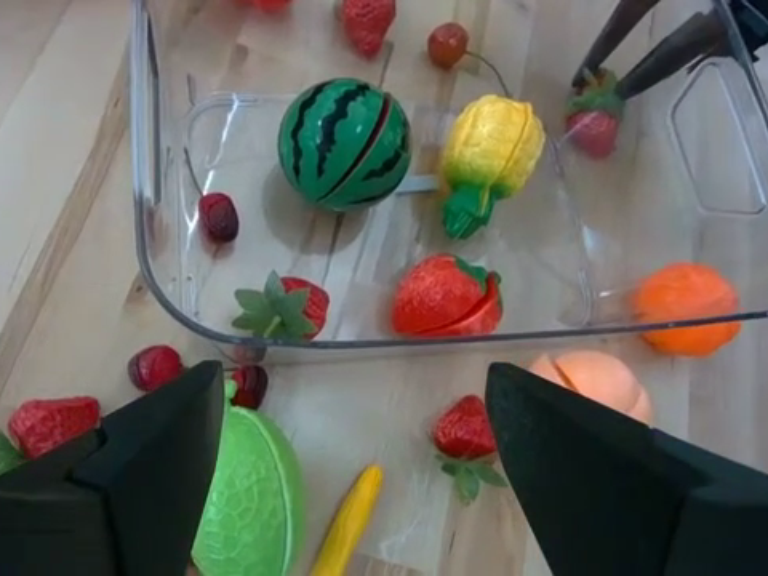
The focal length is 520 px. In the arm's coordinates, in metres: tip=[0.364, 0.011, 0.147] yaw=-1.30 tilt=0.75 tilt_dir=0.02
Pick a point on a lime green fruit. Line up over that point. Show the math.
Lime green fruit: pixel (253, 514)
Where the gripper would land: (276, 434)
Offset right in the image ≈ -0.008 m
Offset up in the image ≈ -0.029 m
Image right, in the arm's axes = (cos(yaw), sin(yaw)) = (cos(-1.30), sin(-1.30)) = (0.267, -0.964)
Image up, in the arm's axes = (-sin(yaw), cos(yaw)) = (0.964, 0.267)
Move = offset right × image right + offset up × image up = -0.008 × (0.267, -0.964) + (-0.029) × (0.964, 0.267) = (-0.030, 0.000) m
Target = tip + move = (0.364, 0.011) + (-0.030, 0.000) = (0.334, 0.011) m
Length of the move = √((-0.030)² + 0.000²) = 0.030 m
Lined up already (within 0.02 m)? 0.030 ≥ 0.02, so no
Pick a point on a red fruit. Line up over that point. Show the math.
Red fruit: pixel (47, 423)
Where the gripper would land: (276, 434)
Offset right in the image ≈ -0.086 m
Offset up in the image ≈ 0.003 m
Image right, in the arm's axes = (cos(yaw), sin(yaw)) = (cos(-1.30), sin(-1.30)) = (0.267, -0.964)
Image up, in the arm's axes = (-sin(yaw), cos(yaw)) = (0.964, 0.267)
Move = offset right × image right + offset up × image up = -0.086 × (0.267, -0.964) + 0.003 × (0.964, 0.267) = (-0.020, 0.084) m
Target = tip + move = (0.364, 0.011) + (-0.020, 0.084) = (0.344, 0.095) m
Length of the move = √((-0.020)² + 0.084²) = 0.086 m
Lined up already (within 0.02 m)? 0.086 ≥ 0.02, so no
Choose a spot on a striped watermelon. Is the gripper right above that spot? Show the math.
Striped watermelon: pixel (343, 138)
Where the gripper would land: (276, 434)
Offset right in the image ≈ 0.021 m
Offset up in the image ≈ 0.120 m
Image right, in the arm's axes = (cos(yaw), sin(yaw)) = (cos(-1.30), sin(-1.30)) = (0.267, -0.964)
Image up, in the arm's axes = (-sin(yaw), cos(yaw)) = (0.964, 0.267)
Move = offset right × image right + offset up × image up = 0.021 × (0.267, -0.964) + 0.120 × (0.964, 0.267) = (0.121, 0.012) m
Target = tip + move = (0.364, 0.011) + (0.121, 0.012) = (0.485, 0.023) m
Length of the move = √(0.121² + 0.012²) = 0.122 m
Lined up (within 0.02 m)? 0.122 ≥ 0.02, so no
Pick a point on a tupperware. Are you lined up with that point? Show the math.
Tupperware: pixel (687, 199)
Where the gripper would land: (276, 434)
Offset right in the image ≈ 0.273 m
Offset up in the image ≈ 0.158 m
Image right, in the arm's axes = (cos(yaw), sin(yaw)) = (cos(-1.30), sin(-1.30)) = (0.267, -0.964)
Image up, in the arm's axes = (-sin(yaw), cos(yaw)) = (0.964, 0.267)
Move = offset right × image right + offset up × image up = 0.273 × (0.267, -0.964) + 0.158 × (0.964, 0.267) = (0.225, -0.221) m
Target = tip + move = (0.364, 0.011) + (0.225, -0.221) = (0.589, -0.210) m
Length of the move = √(0.225² + (-0.221)²) = 0.315 m
Lined up (within 0.02 m)? 0.315 ≥ 0.02, so no
